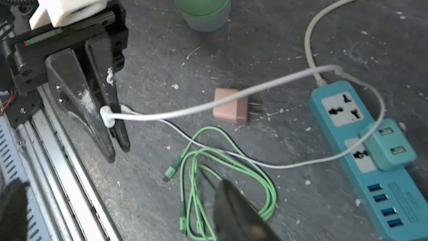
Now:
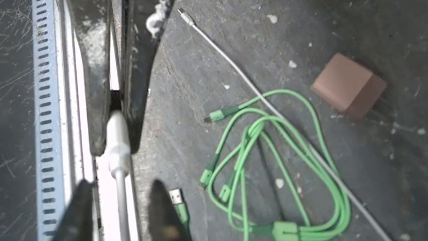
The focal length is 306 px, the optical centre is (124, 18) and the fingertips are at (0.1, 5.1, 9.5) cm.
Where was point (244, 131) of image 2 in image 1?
[191, 172]
